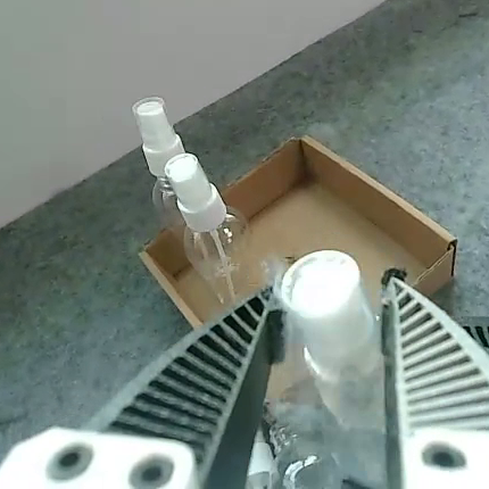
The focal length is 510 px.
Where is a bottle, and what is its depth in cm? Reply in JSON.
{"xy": [216, 230], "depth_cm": 28.6}
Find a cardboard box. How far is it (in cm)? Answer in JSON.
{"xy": [307, 201], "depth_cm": 40.4}
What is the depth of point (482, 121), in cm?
42.4
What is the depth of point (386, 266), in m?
0.352
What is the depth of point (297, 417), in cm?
28.3
